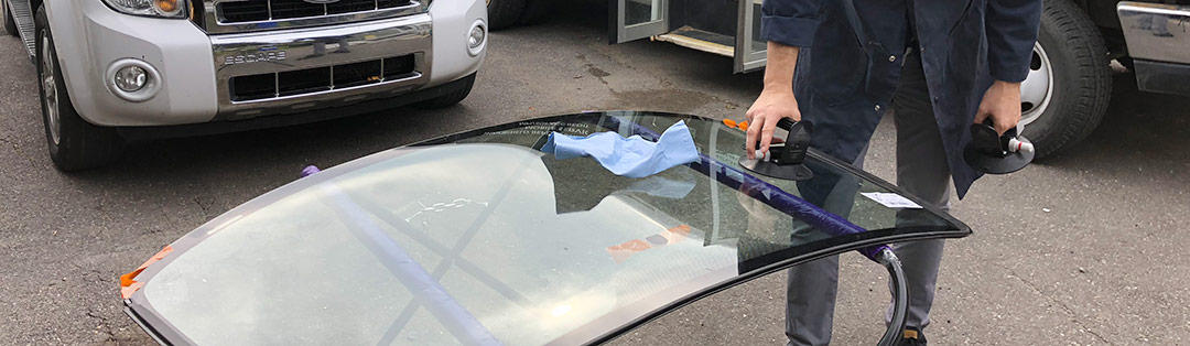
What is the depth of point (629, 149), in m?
1.900
